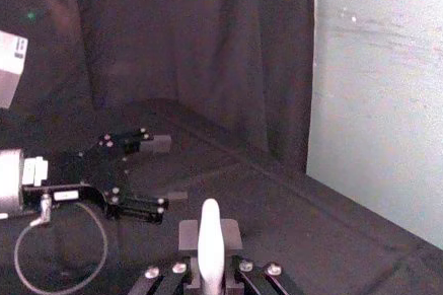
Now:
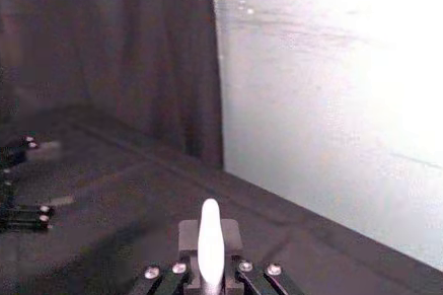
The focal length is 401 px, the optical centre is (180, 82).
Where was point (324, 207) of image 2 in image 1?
[417, 233]
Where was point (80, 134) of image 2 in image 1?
[171, 129]
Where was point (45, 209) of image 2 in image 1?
[161, 201]
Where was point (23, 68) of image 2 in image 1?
[121, 60]
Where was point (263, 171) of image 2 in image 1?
[348, 187]
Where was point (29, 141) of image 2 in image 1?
[143, 132]
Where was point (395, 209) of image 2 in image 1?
out of view
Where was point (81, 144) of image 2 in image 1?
[173, 139]
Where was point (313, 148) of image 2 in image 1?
[411, 169]
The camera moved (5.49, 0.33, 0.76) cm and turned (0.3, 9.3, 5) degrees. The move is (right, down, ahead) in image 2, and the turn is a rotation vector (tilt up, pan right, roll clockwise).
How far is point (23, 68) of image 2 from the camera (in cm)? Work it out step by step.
Match in image 1: (121, 60)
Lens distortion: small
With the camera's turn undone = (121, 60) rotated by (-0.3, -9.3, -5) degrees = (51, 70)
Shift in x = 51 - 23 = 28 px
Pixels from centre = 51 - 180 = -129 px
Depth = (focal length × move right - pixels from centre × move ahead) / shift = (401 × 5.49 - (-129) × 0.76) / 28 = (2201.49 - (-98.04)) / 28 = 2299.53 / 28 = 82.1 cm
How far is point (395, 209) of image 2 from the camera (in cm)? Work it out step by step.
Match in image 1: out of view, so can't triangulate
Estimated depth ≈ 72.6 cm
